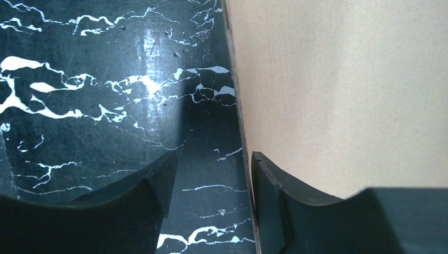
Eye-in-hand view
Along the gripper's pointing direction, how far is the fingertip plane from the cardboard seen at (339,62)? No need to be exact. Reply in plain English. Roughly 5 cm ahead of the tips.
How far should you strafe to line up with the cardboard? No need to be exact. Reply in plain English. Approximately 9 cm right.
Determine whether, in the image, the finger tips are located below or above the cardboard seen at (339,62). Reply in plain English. In the image, the finger tips are below the cardboard seen at (339,62).
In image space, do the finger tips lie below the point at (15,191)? No.
